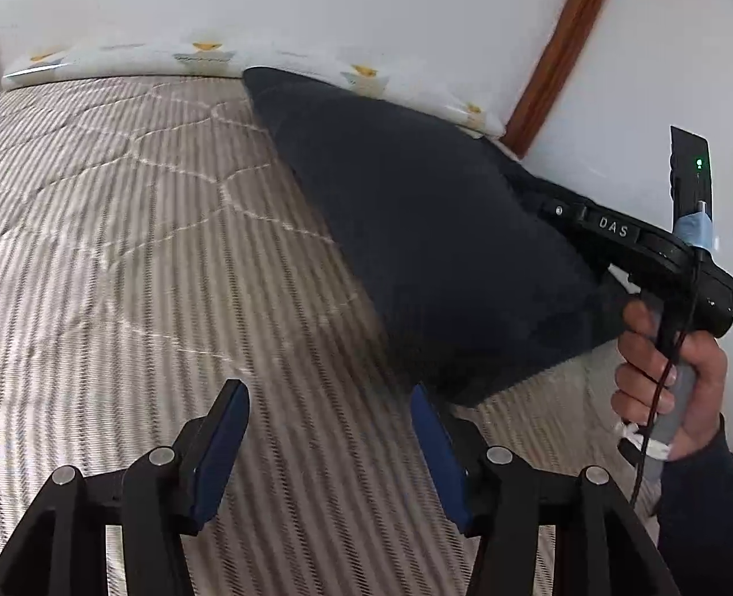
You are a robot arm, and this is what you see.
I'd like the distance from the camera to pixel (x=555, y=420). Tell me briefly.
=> 7.8 in.
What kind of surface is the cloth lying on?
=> A striped, quilted mattress or bed cover
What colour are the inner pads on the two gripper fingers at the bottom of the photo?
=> The inner pads on the gripper fingers are blue.
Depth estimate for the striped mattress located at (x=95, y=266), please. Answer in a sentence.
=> It's roughly 5.6 in from the lens.
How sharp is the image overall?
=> Slightly soft, but clear enough to make out
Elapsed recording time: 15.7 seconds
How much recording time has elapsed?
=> The elapsed recording time is 15.7 seconds.
